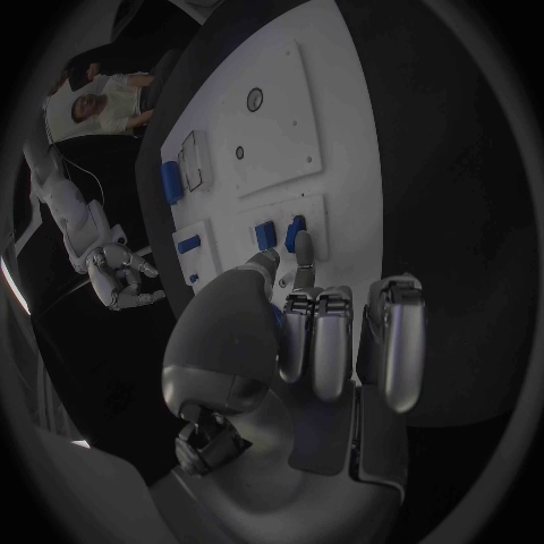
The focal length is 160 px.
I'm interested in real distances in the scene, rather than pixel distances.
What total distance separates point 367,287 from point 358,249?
0.108ft

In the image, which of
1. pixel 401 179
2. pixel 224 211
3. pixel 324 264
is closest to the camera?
pixel 401 179

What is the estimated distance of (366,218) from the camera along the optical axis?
4.79 inches

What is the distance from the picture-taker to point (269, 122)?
12.8 cm

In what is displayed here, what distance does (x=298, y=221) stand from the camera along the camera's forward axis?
139 millimetres

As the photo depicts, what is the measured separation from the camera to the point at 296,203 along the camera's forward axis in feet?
0.474

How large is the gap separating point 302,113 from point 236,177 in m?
0.096

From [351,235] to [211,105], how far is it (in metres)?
0.233

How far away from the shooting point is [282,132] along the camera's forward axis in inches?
4.92

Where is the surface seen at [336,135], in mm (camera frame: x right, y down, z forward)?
(54, -98, 111)

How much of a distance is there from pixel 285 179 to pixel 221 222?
123 mm

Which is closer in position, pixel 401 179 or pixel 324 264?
pixel 401 179

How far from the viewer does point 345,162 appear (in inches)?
4.55

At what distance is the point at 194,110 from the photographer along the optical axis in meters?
0.179

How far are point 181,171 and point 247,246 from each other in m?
0.183

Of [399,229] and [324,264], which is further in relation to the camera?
[324,264]

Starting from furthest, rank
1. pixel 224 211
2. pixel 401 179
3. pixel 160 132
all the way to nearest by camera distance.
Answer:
pixel 160 132 → pixel 224 211 → pixel 401 179

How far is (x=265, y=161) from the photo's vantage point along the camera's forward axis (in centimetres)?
14.5

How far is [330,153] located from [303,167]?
2.7 centimetres

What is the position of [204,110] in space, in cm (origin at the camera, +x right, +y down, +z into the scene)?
(-10.6, -19.6, 17.0)

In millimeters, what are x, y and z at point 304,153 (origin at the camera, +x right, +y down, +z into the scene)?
(27, -86, 123)

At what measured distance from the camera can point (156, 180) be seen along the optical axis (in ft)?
1.091

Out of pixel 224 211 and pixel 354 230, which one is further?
pixel 224 211
